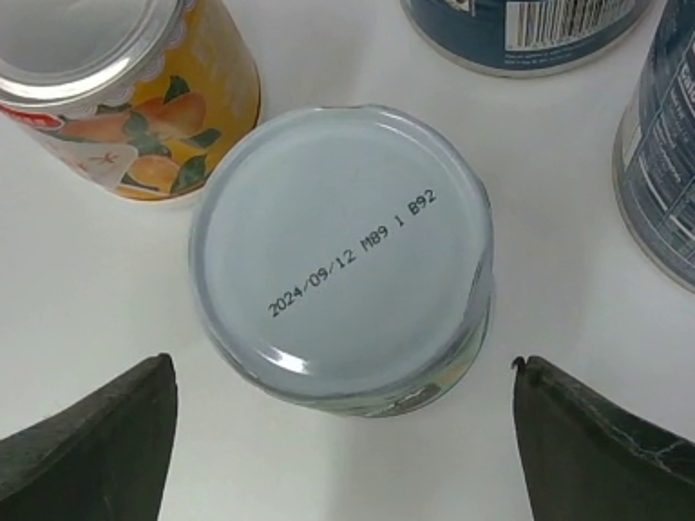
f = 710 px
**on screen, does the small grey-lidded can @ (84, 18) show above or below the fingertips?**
above

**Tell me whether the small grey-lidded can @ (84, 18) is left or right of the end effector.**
left

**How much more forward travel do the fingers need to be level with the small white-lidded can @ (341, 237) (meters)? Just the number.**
0.021

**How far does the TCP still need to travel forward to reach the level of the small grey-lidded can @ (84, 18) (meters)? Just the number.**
0.077

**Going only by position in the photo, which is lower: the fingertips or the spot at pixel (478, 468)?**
the spot at pixel (478, 468)

